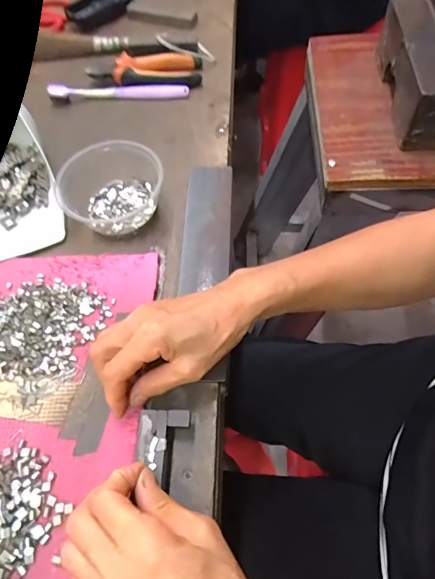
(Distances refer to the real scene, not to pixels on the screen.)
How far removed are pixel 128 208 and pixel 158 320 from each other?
0.607ft

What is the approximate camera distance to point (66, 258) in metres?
0.414

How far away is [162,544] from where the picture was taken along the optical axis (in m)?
0.229

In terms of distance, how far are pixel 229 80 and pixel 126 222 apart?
0.869 ft

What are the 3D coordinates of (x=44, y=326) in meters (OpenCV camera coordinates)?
(-0.156, 0.034, 0.371)

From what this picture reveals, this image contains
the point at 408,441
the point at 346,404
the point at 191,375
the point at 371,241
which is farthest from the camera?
the point at 346,404

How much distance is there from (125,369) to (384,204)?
402 millimetres

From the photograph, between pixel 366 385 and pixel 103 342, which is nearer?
pixel 103 342

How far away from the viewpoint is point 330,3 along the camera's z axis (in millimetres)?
942

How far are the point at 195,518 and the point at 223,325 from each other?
12.7 centimetres

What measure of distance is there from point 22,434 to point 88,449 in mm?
57

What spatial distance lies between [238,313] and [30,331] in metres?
0.193

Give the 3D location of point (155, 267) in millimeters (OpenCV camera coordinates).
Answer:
(-61, -21, 402)

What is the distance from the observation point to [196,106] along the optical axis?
52.8 centimetres

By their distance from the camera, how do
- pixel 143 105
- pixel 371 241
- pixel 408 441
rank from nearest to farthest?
pixel 371 241 < pixel 408 441 < pixel 143 105

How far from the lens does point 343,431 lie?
466 millimetres

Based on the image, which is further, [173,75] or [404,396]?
[173,75]

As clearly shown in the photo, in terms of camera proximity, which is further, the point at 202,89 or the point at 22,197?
the point at 202,89

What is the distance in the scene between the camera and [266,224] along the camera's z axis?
1.044 metres

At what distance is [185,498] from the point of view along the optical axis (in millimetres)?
314

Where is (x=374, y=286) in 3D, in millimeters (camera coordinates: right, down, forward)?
(130, -2, 340)

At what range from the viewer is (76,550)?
0.246m

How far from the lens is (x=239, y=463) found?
3.094 ft
